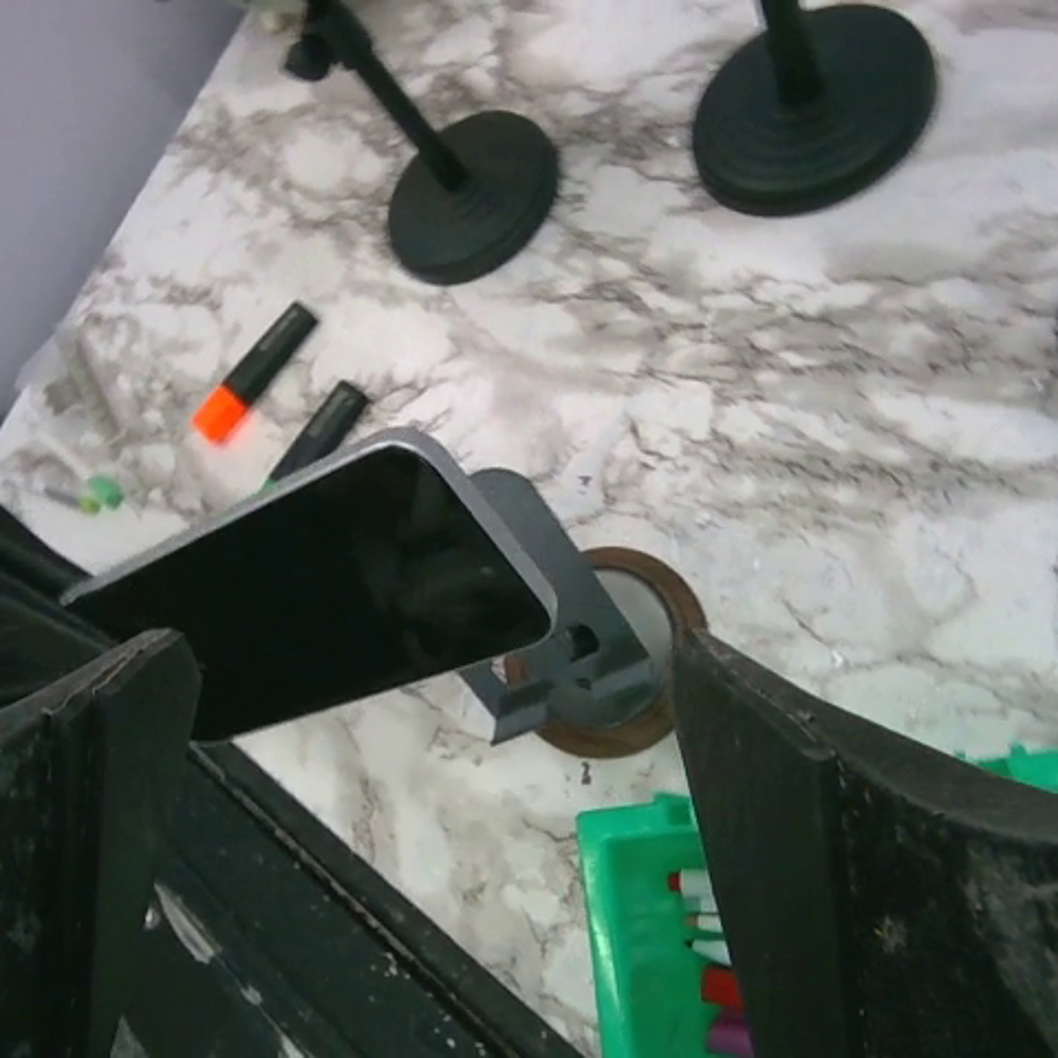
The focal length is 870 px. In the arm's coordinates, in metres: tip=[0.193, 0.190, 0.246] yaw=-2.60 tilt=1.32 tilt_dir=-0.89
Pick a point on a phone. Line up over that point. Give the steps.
Phone: at (369, 574)
Spot straight below the gripper: (746, 793)
Gap right in the image ≈ -0.048 m
Gap up in the image ≈ 0.040 m
Image right, in the arm's axes = (cos(yaw), sin(yaw)) = (cos(-2.60), sin(-2.60)) = (-0.857, -0.516)
Image up, in the arm's axes = (-sin(yaw), cos(yaw)) = (0.516, -0.857)
Move = gap right · image right + gap up · image up = -0.048 · (-0.857, -0.516) + 0.040 · (0.516, -0.857) = (0.062, -0.010) m
Goal = tip + move = (0.193, 0.190) + (0.062, -0.010) = (0.255, 0.180) m
Distance to move = √(0.062² + (-0.010)²) = 0.063 m
Lined up already (within 0.02 m)? 0.063 ≥ 0.02, so no
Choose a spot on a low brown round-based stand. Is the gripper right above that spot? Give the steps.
Low brown round-based stand: at (598, 743)
Spot straight below the gripper: (746, 793)
Gap right in the image ≈ -0.059 m
Gap up in the image ≈ 0.025 m
Image right, in the arm's axes = (cos(yaw), sin(yaw)) = (cos(-2.60), sin(-2.60)) = (-0.857, -0.516)
Image up, in the arm's axes = (-sin(yaw), cos(yaw)) = (0.516, -0.857)
Move = gap right · image right + gap up · image up = -0.059 · (-0.857, -0.516) + 0.025 · (0.516, -0.857) = (0.063, 0.009) m
Goal = tip + move = (0.193, 0.190) + (0.063, 0.009) = (0.256, 0.199) m
Distance to move = √(0.063² + 0.009²) = 0.064 m
Lined up (within 0.02 m)? 0.064 ≥ 0.02, so no
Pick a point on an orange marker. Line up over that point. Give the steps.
Orange marker: at (225, 406)
Spot straight below the gripper: (746, 793)
Gap right in the image ≈ -0.285 m
Gap up in the image ≈ 0.258 m
Image right, in the arm's axes = (cos(yaw), sin(yaw)) = (cos(-2.60), sin(-2.60)) = (-0.857, -0.516)
Image up, in the arm's axes = (-sin(yaw), cos(yaw)) = (0.516, -0.857)
Move = gap right · image right + gap up · image up = -0.285 · (-0.857, -0.516) + 0.258 · (0.516, -0.857) = (0.377, -0.074) m
Goal = tip + move = (0.193, 0.190) + (0.377, -0.074) = (0.570, 0.116) m
Distance to move = √(0.377² + (-0.074)²) = 0.384 m
Lined up already (within 0.02 m)? 0.384 ≥ 0.02, so no
